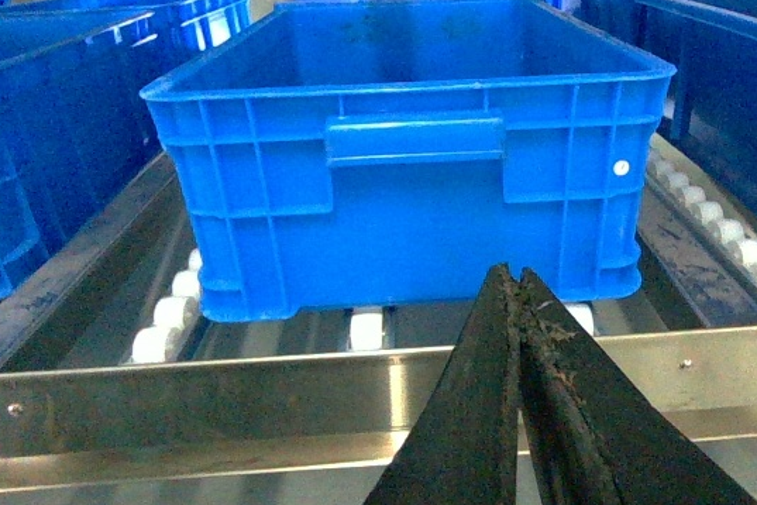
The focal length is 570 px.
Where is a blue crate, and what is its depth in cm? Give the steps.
Pixel: (391, 145)
Endpoints: (176, 167), (649, 138)
Size in pixels = √((649 - 176)² + (167 - 138)²) = 474 px
True size ≈ 29.2 cm
Depth = focal length · true size / size in pixels = 570 · 29.2 / 474 = 35.1 cm
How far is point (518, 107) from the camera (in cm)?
33.5
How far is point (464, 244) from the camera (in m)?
0.373
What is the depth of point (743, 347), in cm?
34.2
